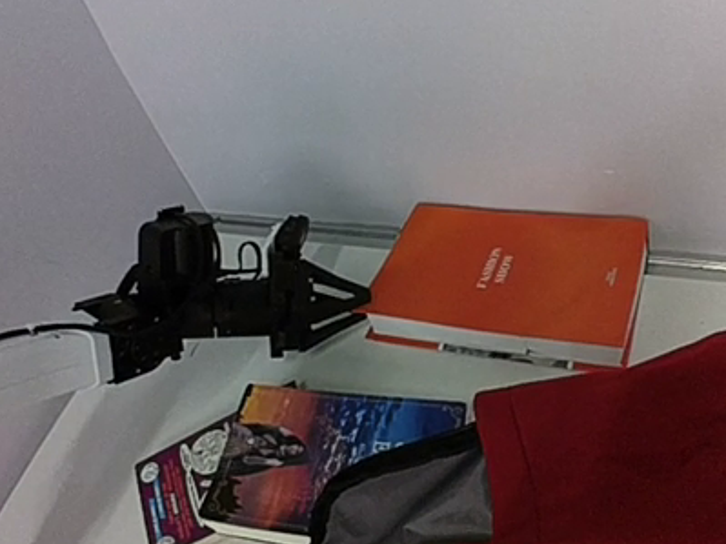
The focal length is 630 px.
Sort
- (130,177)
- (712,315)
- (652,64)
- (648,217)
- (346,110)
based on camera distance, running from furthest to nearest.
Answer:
(130,177), (346,110), (648,217), (712,315), (652,64)

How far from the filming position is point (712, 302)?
1.772 ft

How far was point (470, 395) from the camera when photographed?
57.1cm

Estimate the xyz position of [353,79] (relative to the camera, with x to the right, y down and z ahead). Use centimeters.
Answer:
(-1.1, -20.2, 63.8)

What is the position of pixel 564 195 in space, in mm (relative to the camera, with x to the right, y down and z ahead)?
(211, -80, 631)

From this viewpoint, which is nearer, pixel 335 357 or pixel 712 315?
pixel 712 315

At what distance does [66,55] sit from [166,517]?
1.859 ft

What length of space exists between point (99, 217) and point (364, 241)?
0.36 metres

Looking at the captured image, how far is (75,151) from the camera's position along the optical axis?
756mm

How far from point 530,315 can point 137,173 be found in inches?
23.01

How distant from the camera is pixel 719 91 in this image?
0.46 meters

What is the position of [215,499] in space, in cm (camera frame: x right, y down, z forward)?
(-12.8, 19.3, 50.4)

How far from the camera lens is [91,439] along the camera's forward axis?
68.8cm

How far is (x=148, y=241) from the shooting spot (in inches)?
21.71

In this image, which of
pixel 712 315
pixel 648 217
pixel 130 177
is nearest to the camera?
pixel 712 315

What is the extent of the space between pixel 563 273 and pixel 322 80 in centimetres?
32.4

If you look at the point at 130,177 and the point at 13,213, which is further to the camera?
the point at 130,177

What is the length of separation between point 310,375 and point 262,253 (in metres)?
0.24

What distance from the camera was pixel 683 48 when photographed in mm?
447

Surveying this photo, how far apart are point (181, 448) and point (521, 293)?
1.230 ft

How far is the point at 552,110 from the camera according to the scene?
1.835 feet

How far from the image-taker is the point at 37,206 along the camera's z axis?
71.5 cm

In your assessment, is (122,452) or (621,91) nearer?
(621,91)
